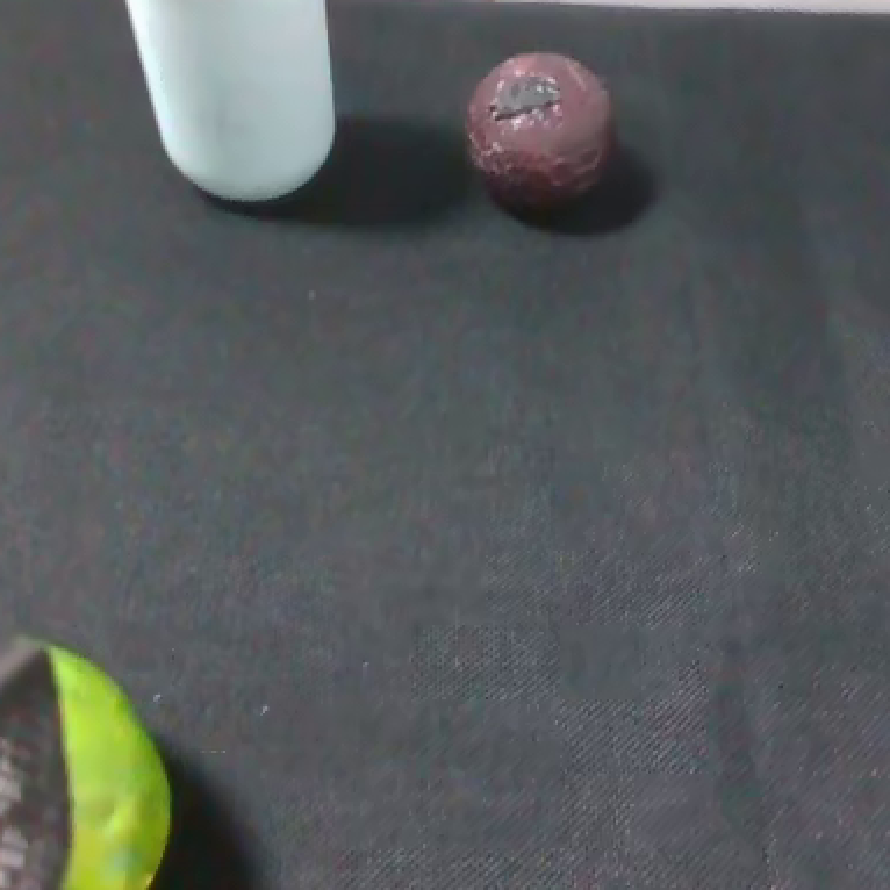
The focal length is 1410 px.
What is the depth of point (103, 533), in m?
0.446
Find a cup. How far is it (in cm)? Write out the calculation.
Location: (231, 33)
Opposite edges: (138, 49), (326, 32)
Size in pixels = √((326 − 138)² + (49 − 32)²) = 189 px
Real size ≈ 6.6 cm
Depth = focal length × real size / size in pixels = 1410 × 6.6 / 189 = 49.2 cm
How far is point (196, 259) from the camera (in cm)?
52.8
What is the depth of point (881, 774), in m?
0.402
